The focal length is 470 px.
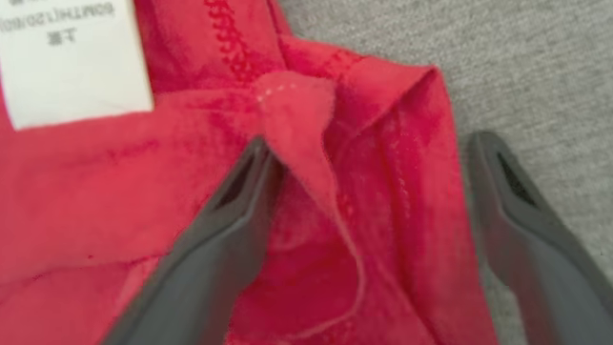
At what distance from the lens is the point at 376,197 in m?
0.098

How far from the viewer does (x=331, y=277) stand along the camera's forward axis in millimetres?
101

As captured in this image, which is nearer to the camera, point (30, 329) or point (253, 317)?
point (253, 317)

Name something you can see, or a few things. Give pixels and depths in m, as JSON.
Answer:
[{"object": "white care label", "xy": [69, 36], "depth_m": 0.097}]

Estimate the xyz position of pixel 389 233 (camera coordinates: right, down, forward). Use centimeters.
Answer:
(1.7, 1.2, 9.8)

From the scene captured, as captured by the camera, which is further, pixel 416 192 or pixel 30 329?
pixel 30 329

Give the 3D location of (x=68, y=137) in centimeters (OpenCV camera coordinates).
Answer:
(-5.3, -0.8, 11.0)

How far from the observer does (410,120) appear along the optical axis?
0.095 meters

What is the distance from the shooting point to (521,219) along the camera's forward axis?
77 millimetres

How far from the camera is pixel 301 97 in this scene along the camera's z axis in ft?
0.303

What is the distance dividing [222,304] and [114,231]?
43mm

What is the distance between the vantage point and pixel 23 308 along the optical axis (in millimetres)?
127

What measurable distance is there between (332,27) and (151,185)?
0.173 feet

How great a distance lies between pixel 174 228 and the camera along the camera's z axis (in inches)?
4.22

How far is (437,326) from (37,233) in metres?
0.092

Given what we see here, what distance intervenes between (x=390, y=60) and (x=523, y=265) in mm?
48

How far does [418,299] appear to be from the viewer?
0.096 m

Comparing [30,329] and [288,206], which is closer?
[288,206]
